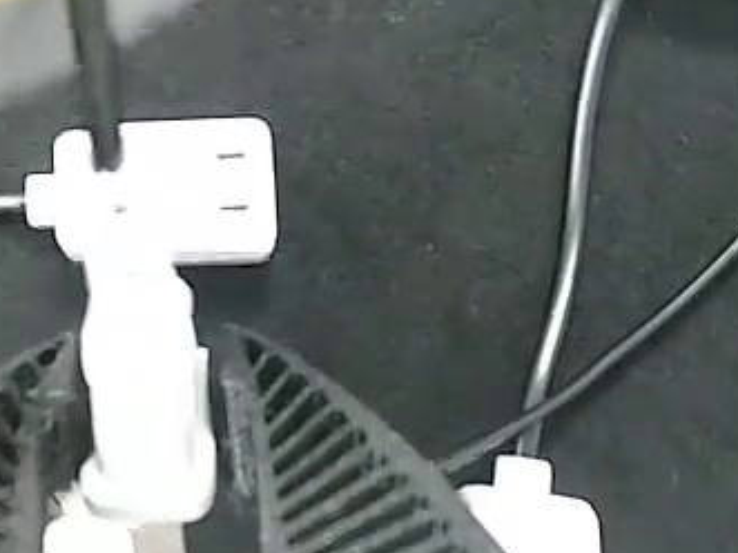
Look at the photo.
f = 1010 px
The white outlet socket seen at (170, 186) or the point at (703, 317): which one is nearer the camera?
The white outlet socket seen at (170, 186).

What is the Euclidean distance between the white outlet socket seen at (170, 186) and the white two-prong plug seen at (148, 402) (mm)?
About 111 millimetres.

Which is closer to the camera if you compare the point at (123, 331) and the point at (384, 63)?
The point at (123, 331).

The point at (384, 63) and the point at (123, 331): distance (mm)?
About 154 millimetres.

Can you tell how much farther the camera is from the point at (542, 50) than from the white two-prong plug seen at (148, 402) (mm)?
About 145 millimetres.

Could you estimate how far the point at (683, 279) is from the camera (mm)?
About 258 millimetres.

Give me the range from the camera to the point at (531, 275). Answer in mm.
About 251 millimetres.

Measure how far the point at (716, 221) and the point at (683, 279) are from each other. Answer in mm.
About 17 millimetres.

